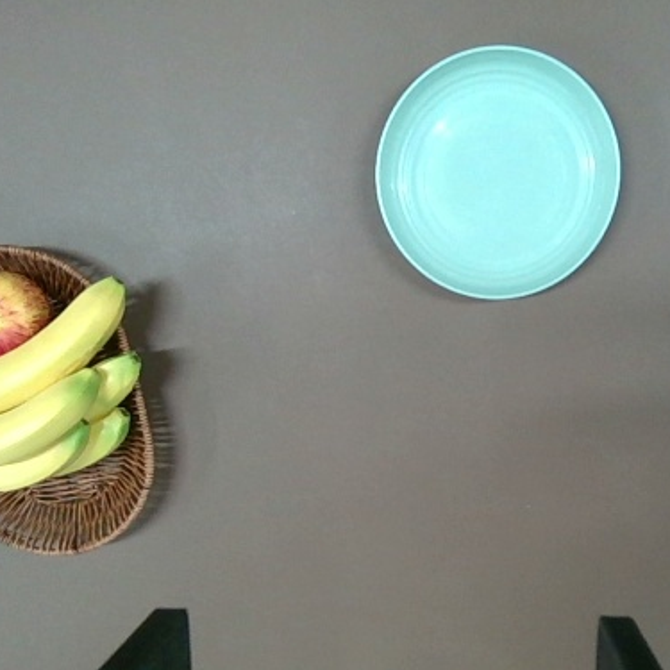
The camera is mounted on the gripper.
Prompt: How wide does the pale mint-green plate measure? Give it in m. Leave out the unit.
Response: 0.200

Prompt: distance from camera to the brown wicker basket? Give it in m. Leave out the unit.
Response: 0.644

